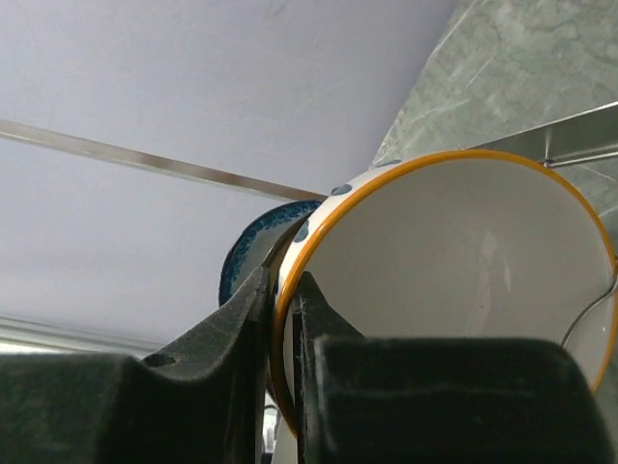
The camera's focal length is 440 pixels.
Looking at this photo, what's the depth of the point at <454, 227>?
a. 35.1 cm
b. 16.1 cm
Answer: b
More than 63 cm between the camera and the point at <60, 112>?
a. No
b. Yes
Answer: a
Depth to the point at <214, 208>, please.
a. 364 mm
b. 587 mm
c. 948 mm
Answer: b
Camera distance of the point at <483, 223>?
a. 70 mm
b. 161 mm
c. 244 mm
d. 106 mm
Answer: b
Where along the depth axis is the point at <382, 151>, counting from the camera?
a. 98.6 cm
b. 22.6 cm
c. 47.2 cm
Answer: c
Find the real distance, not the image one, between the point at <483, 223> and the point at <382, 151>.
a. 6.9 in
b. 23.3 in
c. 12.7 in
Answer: c
